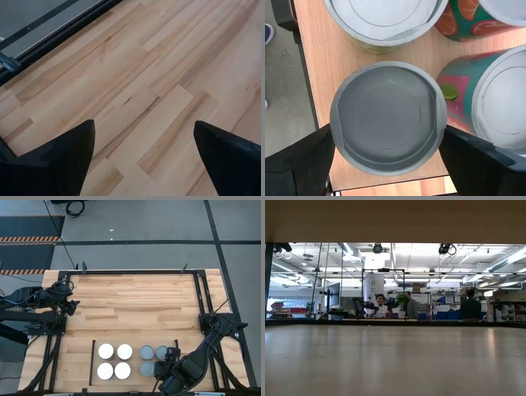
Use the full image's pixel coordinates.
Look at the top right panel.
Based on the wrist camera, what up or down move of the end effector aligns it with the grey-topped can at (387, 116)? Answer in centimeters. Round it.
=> up: 1 cm
